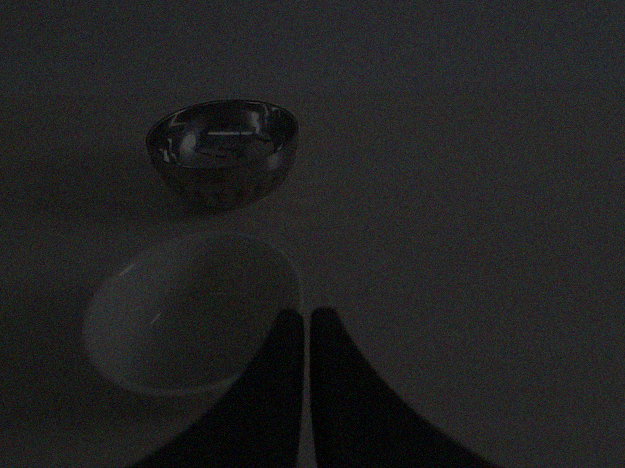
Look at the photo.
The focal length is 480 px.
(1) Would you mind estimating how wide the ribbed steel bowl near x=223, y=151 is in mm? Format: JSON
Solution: {"result_mm": 122}
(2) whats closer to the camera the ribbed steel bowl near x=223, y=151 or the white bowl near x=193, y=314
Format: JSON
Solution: {"result": "white bowl"}
